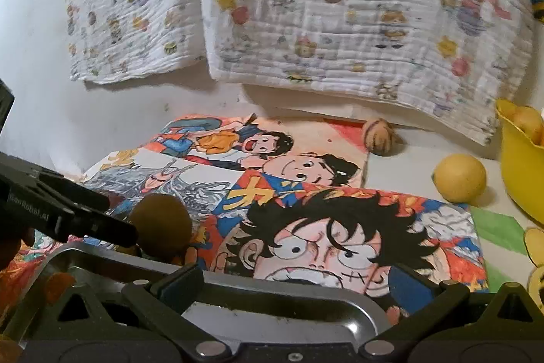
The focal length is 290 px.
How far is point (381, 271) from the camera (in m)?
0.22
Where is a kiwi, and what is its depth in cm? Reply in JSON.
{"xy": [161, 220], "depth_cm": 22.7}
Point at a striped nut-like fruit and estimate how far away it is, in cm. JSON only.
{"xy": [380, 138], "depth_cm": 37.5}
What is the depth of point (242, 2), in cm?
32.9
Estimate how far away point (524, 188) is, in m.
0.24
